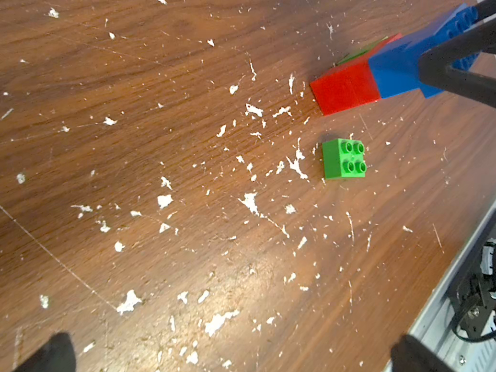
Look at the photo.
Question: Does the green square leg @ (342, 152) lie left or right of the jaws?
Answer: right

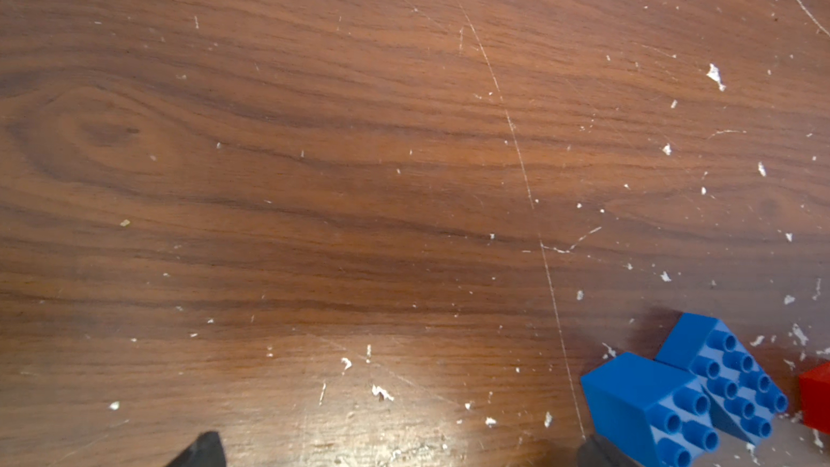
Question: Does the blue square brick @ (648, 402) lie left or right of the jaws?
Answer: right

